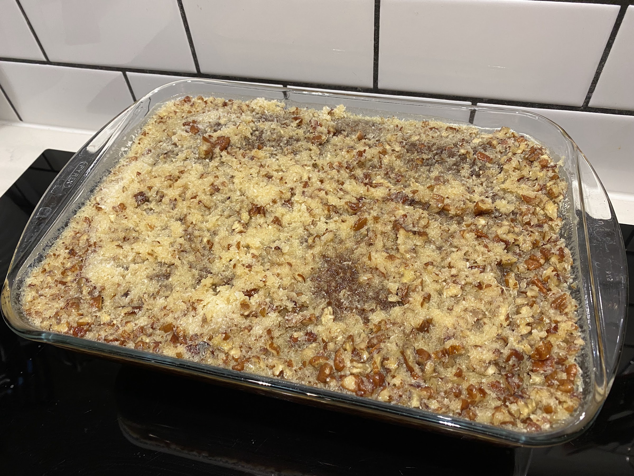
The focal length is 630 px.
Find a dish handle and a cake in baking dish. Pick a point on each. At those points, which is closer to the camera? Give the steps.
Dish handle: at (64, 190), depth ≈ 43.9 cm
Cake in baking dish: at (330, 256), depth ≈ 39.6 cm
Depths: 39.6 < 43.9
Answer: cake in baking dish
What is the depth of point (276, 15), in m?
0.470
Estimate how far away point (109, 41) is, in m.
0.520
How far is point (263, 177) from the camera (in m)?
0.435
